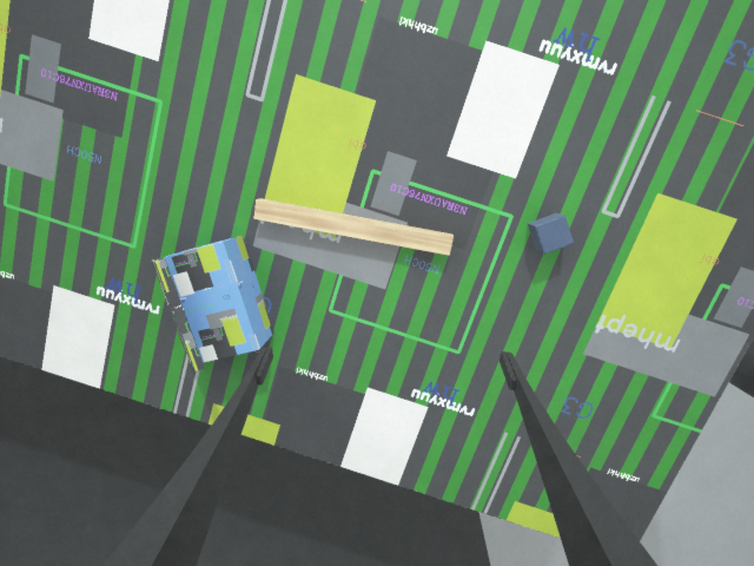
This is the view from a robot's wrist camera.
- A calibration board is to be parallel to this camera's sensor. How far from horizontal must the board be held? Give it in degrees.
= 13
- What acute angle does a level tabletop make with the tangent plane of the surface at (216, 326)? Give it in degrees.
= 0
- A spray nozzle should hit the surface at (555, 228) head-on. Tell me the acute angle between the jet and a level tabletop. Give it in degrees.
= 90
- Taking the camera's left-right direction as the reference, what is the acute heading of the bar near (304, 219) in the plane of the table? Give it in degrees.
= 10
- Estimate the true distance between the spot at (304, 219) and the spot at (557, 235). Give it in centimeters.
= 20.5
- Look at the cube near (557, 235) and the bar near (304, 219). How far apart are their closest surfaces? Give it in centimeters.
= 6.3
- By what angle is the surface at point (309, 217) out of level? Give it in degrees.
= 0
